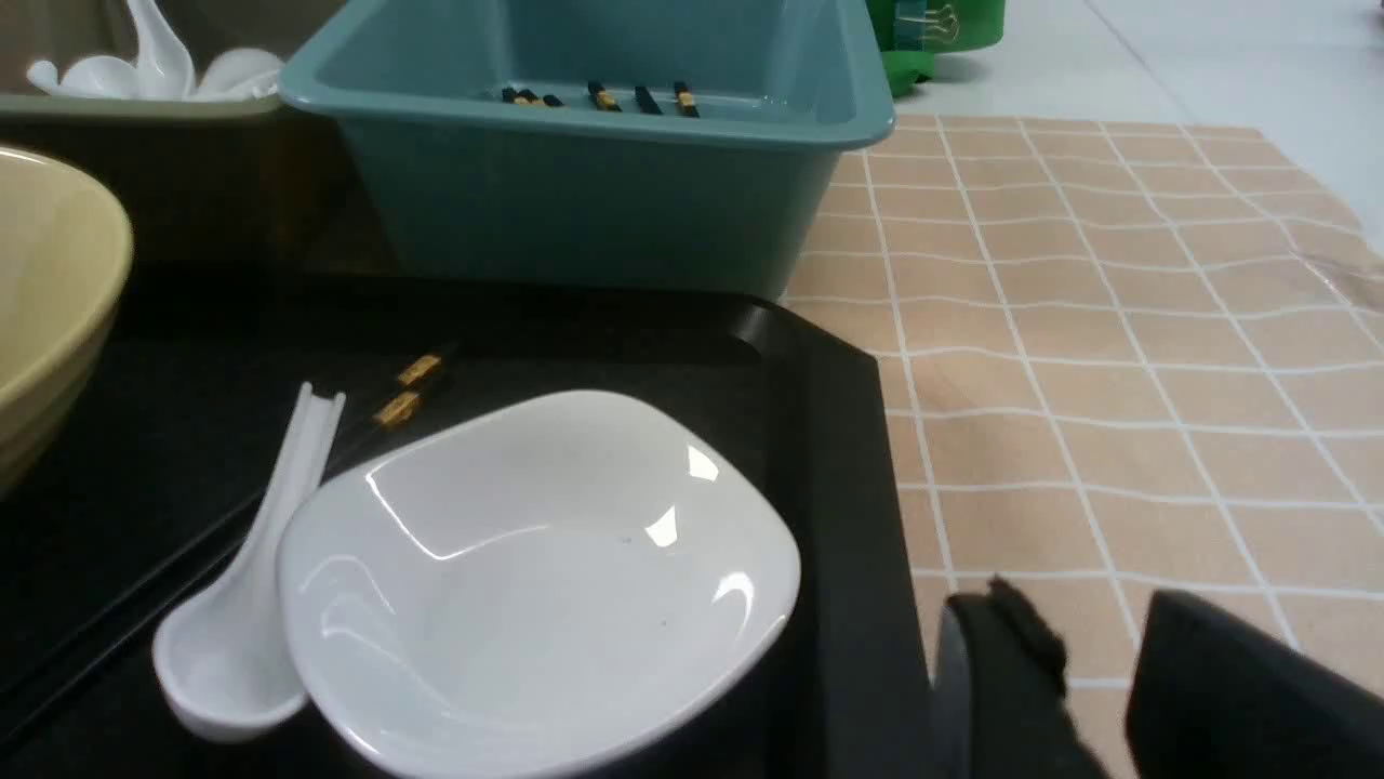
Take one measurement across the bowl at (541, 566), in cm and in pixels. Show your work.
Real size ≈ 12.5 cm
Opposite edges: (307, 689), (761, 496)
Size in the image = √((761 − 307)² + (689 − 496)²) = 493 px
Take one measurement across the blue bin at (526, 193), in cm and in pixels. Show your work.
Real size ≈ 18.1 cm
Opposite edges: (351, 149), (844, 149)
Size in the image = 844 − 351 = 493 px
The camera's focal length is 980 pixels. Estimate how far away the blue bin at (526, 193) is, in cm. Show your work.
Distance from the camera = focal length × real size ÷ size in the image = 980 × 18.1 ÷ 493 = 36.0 cm
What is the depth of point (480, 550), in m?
0.29
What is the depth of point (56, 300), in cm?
28.0
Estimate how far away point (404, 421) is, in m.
0.35
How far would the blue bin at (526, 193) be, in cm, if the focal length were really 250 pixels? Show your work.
Distance from the camera = focal length × real size ÷ size in the image = 250 × 18.1 ÷ 493 = 9.2 cm
